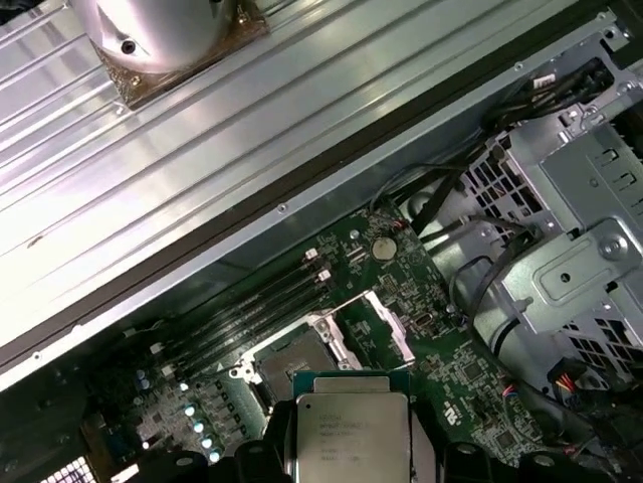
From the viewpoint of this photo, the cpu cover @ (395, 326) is 32.8 centimetres away.
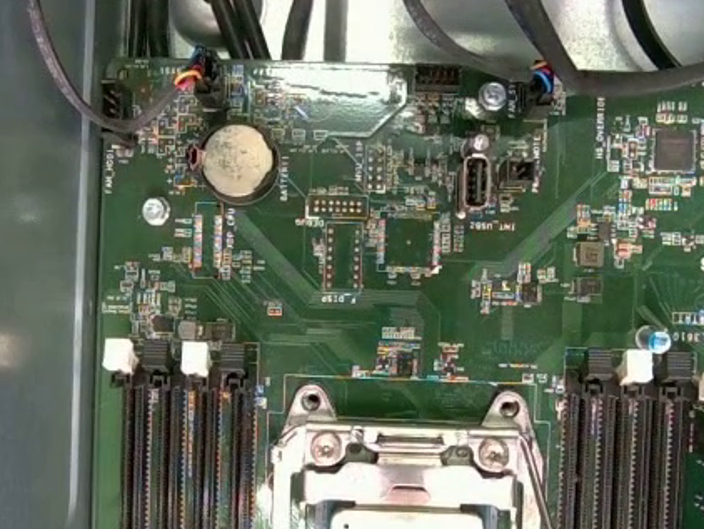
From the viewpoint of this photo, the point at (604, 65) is 20.3 centimetres away.
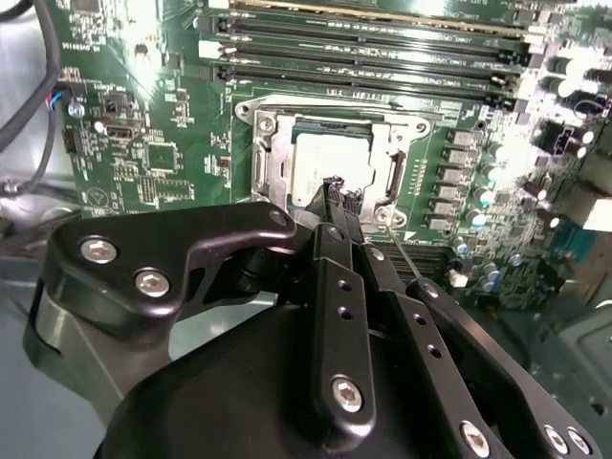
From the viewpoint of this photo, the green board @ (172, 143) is 20.5 centimetres away.
